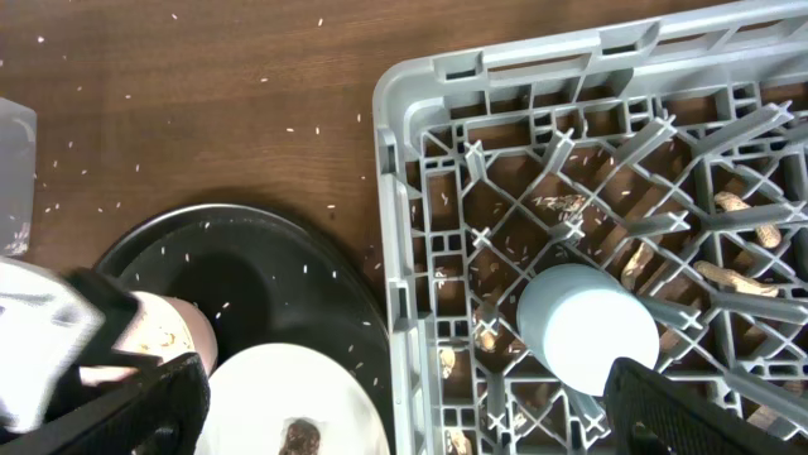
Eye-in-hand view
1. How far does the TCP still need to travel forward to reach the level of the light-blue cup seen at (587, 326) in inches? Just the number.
3.9
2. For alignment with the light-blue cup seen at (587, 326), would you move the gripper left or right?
right
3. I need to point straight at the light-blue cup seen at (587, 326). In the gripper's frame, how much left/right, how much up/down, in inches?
right: 3.8, down: 2.5
